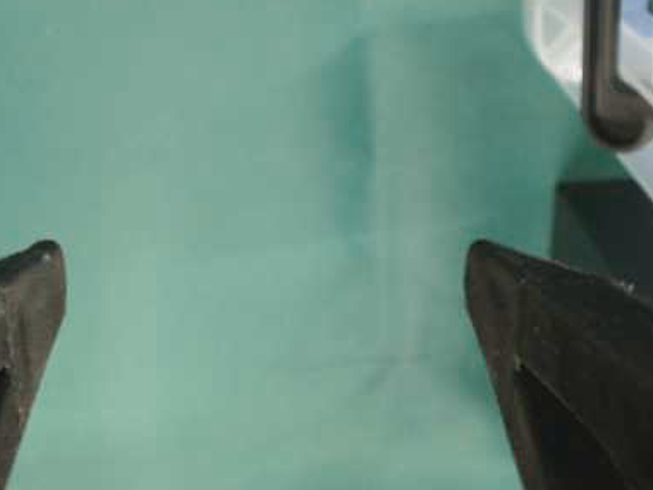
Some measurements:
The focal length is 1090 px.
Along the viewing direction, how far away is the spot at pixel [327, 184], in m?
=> 0.411 m
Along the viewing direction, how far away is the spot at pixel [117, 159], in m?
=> 0.394 m
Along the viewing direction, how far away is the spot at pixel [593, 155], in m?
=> 0.423 m
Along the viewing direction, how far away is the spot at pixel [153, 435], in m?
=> 0.459 m
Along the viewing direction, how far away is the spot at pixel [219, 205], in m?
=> 0.409 m
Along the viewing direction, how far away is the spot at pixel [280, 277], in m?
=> 0.428 m
